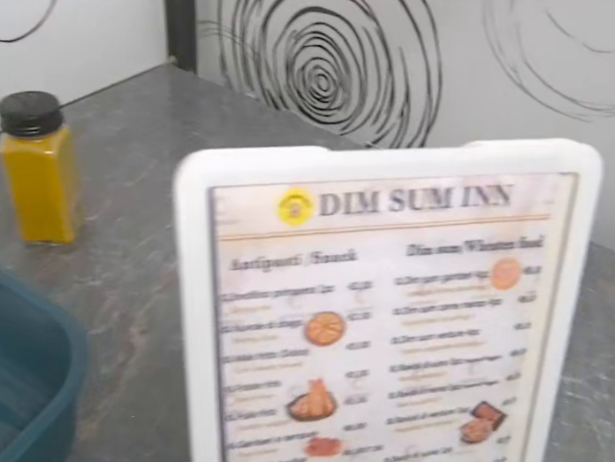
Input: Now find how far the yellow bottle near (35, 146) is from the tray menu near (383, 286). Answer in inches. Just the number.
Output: 12.4
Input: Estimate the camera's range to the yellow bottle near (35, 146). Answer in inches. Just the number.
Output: 16.8
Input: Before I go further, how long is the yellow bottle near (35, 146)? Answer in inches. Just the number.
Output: 4.3
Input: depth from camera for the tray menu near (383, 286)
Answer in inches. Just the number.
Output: 9.0
